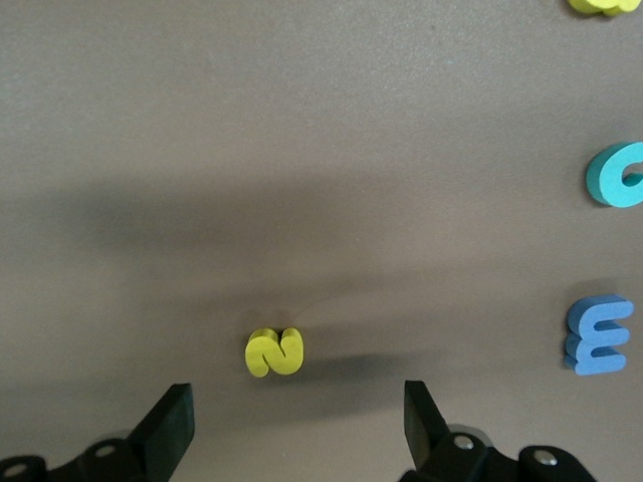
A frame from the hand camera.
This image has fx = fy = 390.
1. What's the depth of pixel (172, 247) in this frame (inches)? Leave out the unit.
6.1
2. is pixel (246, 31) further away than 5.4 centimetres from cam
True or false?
true
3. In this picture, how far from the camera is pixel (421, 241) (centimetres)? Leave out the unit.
16.1
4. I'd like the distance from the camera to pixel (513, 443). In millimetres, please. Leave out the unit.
196
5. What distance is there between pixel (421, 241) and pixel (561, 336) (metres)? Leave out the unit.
0.084
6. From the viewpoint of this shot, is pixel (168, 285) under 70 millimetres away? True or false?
false
